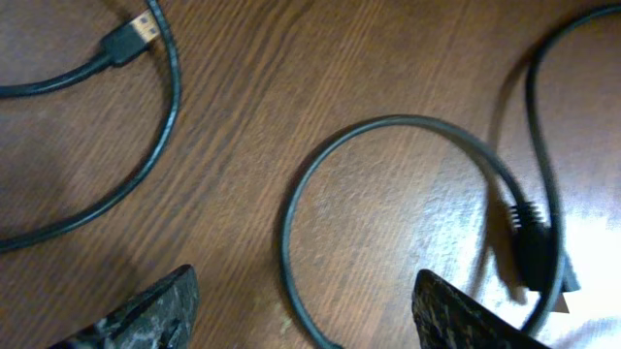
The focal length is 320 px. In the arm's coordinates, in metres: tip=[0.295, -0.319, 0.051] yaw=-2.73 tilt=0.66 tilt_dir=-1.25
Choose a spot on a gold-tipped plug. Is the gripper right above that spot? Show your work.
Gold-tipped plug: at (128, 35)
Where the gripper would land: (299, 272)
Error right in the picture ≈ -0.090 m
Error up in the picture ≈ 0.118 m
Picture right, in the arm's axes = (cos(yaw), sin(yaw)) = (cos(-2.73), sin(-2.73)) = (-0.916, -0.400)
Picture up, in the arm's axes = (-sin(yaw), cos(yaw)) = (0.400, -0.916)
Move = error right * picture right + error up * picture up = -0.090 * (-0.916, -0.400) + 0.118 * (0.400, -0.916) = (0.130, -0.072) m
Goal = tip + move = (0.295, -0.319) + (0.130, -0.072) = (0.425, -0.391) m
Distance to move = sqrt(0.130^2 + (-0.072)^2) = 0.149 m
Lined up (within 0.02 m)? 0.149 >= 0.02, so no
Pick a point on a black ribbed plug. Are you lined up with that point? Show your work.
Black ribbed plug: at (529, 246)
Where the gripper would land: (299, 272)
Error right in the picture ≈ 0.112 m
Error up in the picture ≈ 0.012 m
Picture right, in the arm's axes = (cos(yaw), sin(yaw)) = (cos(-2.73), sin(-2.73)) = (-0.916, -0.400)
Picture up, in the arm's axes = (-sin(yaw), cos(yaw)) = (0.400, -0.916)
Move = error right * picture right + error up * picture up = 0.112 * (-0.916, -0.400) + 0.012 * (0.400, -0.916) = (-0.098, -0.056) m
Goal = tip + move = (0.295, -0.319) + (-0.098, -0.056) = (0.197, -0.375) m
Distance to move = sqrt((-0.098)^2 + (-0.056)^2) = 0.113 m
Lined up (within 0.02 m)? 0.113 >= 0.02, so no
